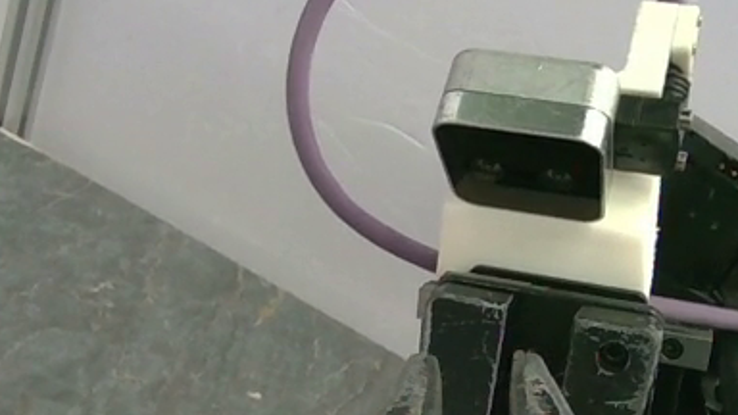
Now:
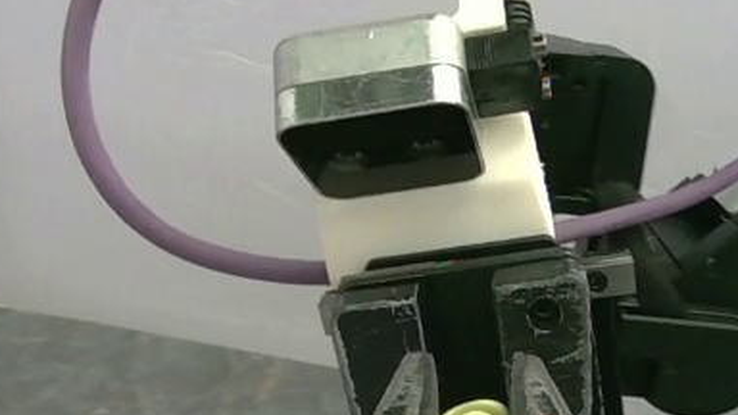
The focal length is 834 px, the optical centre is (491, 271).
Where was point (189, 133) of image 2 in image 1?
[270, 52]
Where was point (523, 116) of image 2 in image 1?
moved
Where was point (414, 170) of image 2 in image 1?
moved
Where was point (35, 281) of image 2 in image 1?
[77, 137]
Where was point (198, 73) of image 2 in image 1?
[299, 1]
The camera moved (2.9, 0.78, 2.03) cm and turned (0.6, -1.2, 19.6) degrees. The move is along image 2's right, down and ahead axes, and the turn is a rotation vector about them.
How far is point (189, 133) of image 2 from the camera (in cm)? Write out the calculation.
Same point in image 1: (270, 52)
Lens distortion: small
Without the rotation = (270, 52) rotated by (-0.6, 1.2, -19.6) degrees = (230, 146)
Parallax in x = 230 - 189 = 41 px
Pixels from centre = 230 - 491 = -261 px
Depth = (focal length × move right - pixels from centre × move ahead) / parallax = (834 × 2.9 - (-261) × 2.03) / 41 = (2418.6 - (-529.83)) / 41 = 2948.43 / 41 = 71.9 cm
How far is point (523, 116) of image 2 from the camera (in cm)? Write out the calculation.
Same point in image 1: it moved, so can't triangulate
Estimated depth ≈ 19.8 cm
